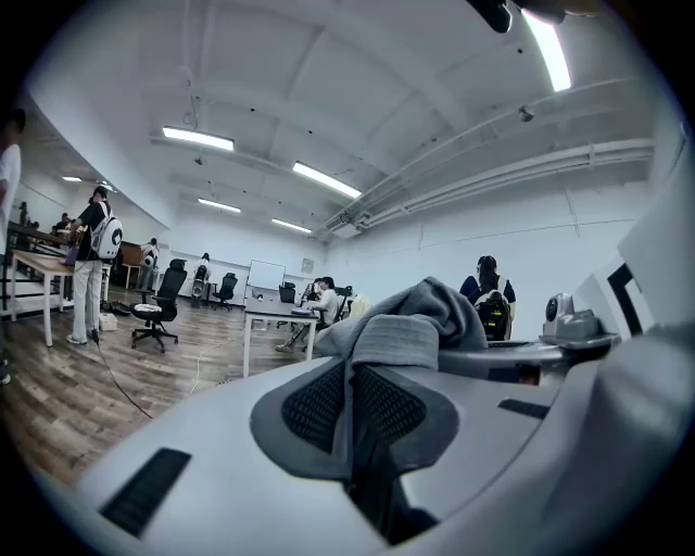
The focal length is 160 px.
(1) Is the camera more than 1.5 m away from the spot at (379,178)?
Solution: Yes.
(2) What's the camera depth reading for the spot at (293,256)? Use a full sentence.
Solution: The picture puts the spot at (293,256) at a depth of 5.52 m.
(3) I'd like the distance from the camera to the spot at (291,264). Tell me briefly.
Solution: The spot at (291,264) sits 5.48 m from the camera.
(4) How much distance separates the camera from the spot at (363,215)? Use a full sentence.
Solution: In camera coordinates, the spot at (363,215) has a depth of 3.69 m.
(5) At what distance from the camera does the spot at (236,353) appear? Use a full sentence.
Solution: In camera coordinates, the spot at (236,353) has a depth of 1.85 m.
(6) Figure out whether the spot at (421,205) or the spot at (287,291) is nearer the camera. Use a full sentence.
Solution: In the depth comparison of the spot at (287,291) and the spot at (421,205), the closer one is the spot at (421,205).
